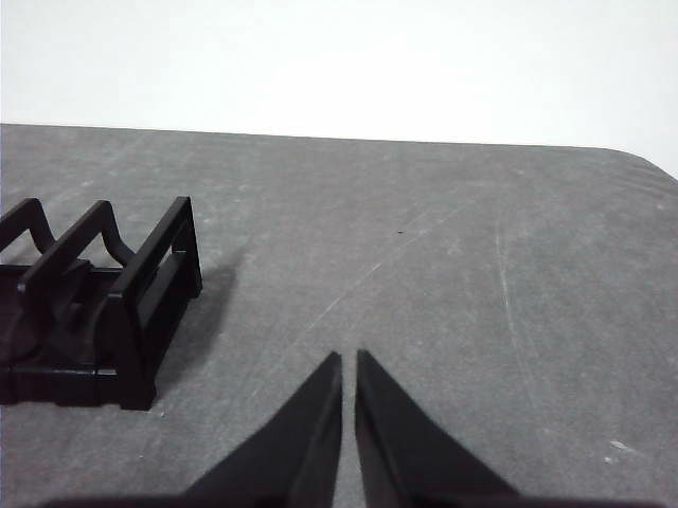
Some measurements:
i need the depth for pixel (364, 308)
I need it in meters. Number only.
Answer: 0.357
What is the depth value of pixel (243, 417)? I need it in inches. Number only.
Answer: 10.5
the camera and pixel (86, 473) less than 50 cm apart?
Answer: yes
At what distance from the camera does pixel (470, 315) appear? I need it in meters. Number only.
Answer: 0.354
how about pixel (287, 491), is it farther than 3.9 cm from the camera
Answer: yes
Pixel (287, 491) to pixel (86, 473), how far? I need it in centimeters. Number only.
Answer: 21.7
